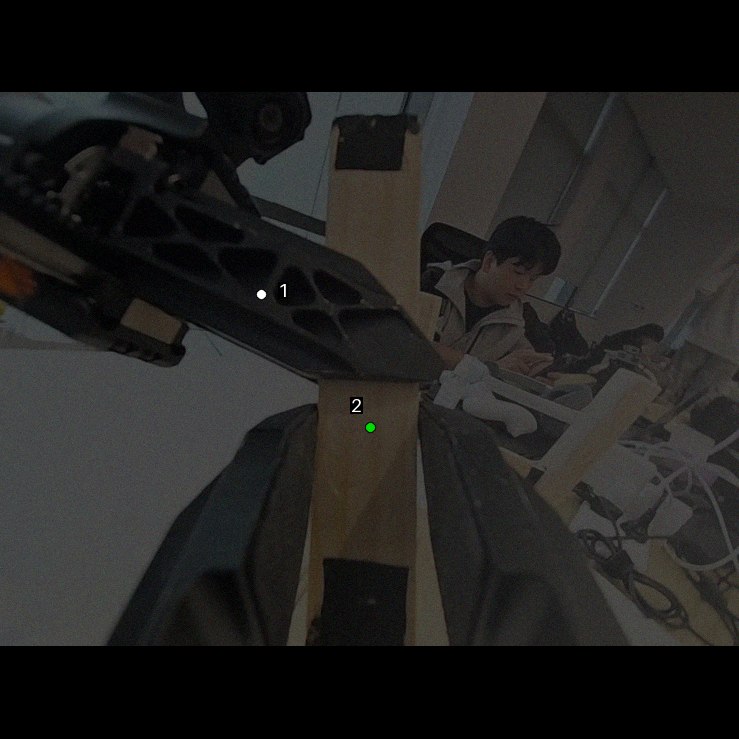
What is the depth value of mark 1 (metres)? 0.077 metres
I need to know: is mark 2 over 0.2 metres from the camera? No
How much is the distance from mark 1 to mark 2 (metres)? 0.043 metres
